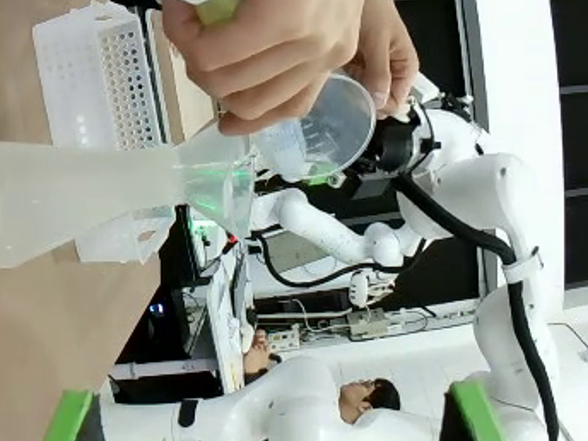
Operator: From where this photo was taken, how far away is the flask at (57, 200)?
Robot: 42.3 cm.
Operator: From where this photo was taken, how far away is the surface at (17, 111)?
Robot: 54.6 cm.
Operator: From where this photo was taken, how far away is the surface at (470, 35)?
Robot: 417.8 cm.
